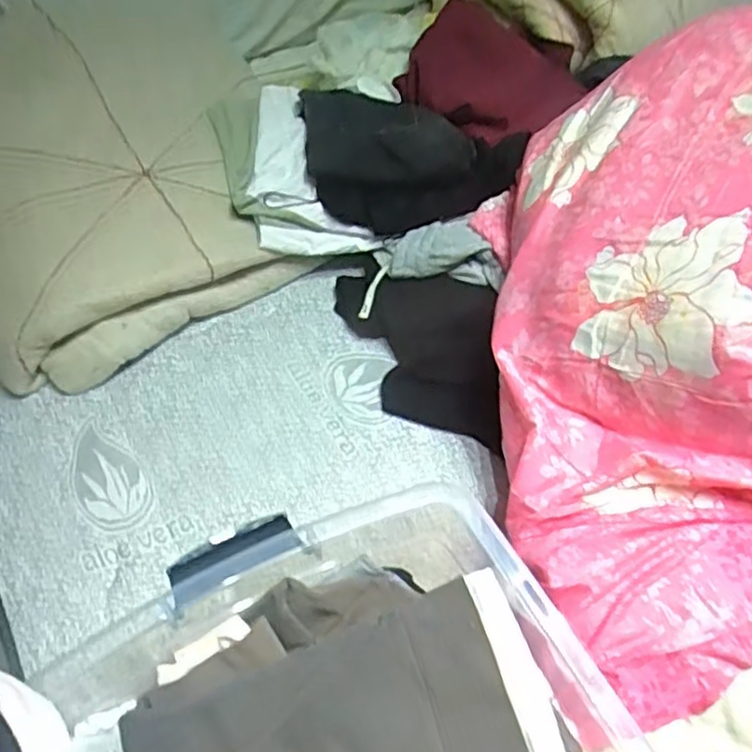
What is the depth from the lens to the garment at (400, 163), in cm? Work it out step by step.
Opposite edges: (300, 109), (521, 163)
Physical span across the line of sight ≈ 40.7 cm
Span in the image = sqrt((521 - 300)^2 + (163 - 109)^2) = 228 px
Focal length ≈ 690 px
Distance = focal length * physical span / span in the image = 690 * 40.7 / 228 = 123.2 cm
